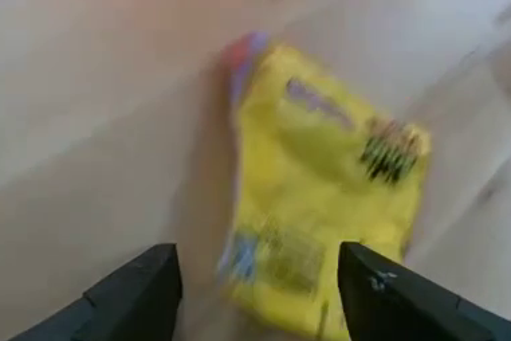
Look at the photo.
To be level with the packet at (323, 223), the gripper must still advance 1.6 cm.
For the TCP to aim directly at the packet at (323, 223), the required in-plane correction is 1.8 cm to the right and 0.4 cm up.
